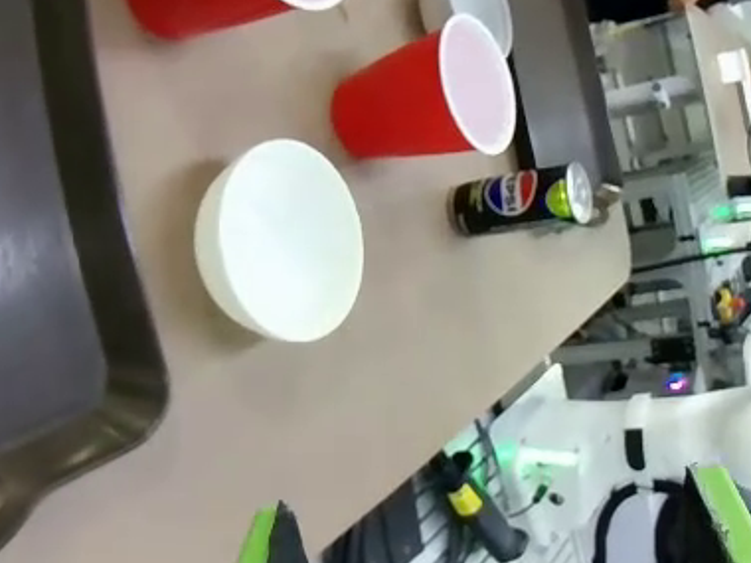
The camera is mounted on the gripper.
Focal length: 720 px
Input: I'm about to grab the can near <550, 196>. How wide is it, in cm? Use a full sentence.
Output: The real width of the can near <550, 196> is roughly 4.6 centimetres.
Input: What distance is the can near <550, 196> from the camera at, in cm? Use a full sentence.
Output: The can near <550, 196> has a depth from the camera of 57.6 centimetres.
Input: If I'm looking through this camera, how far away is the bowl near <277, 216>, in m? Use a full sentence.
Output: The range from the camera to the bowl near <277, 216> is 0.383 metres.
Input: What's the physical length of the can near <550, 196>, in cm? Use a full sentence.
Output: Measured along its longest side, the can near <550, 196> is about 12.4 centimetres.
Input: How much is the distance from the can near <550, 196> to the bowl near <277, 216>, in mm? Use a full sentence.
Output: The bowl near <277, 216> lies at a distance from the can near <550, 196> of about 260 millimetres.
